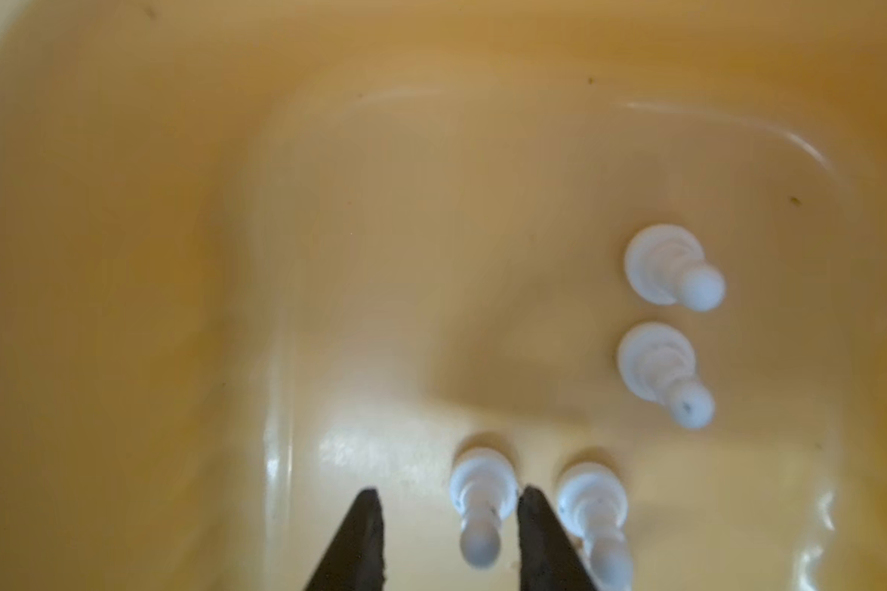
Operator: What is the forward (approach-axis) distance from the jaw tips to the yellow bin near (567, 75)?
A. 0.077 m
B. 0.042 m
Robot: B. 0.042 m
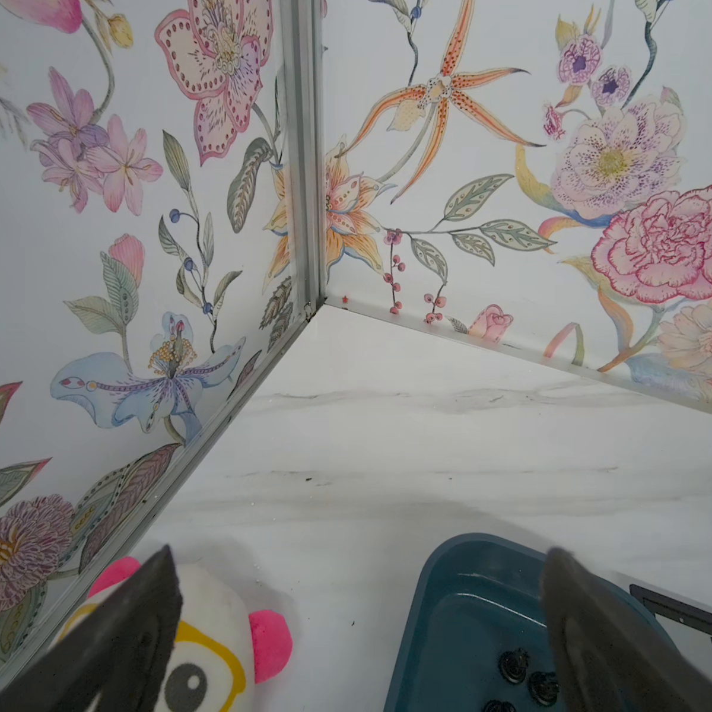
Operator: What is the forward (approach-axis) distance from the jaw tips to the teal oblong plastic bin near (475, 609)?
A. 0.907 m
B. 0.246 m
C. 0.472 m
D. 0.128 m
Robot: D. 0.128 m
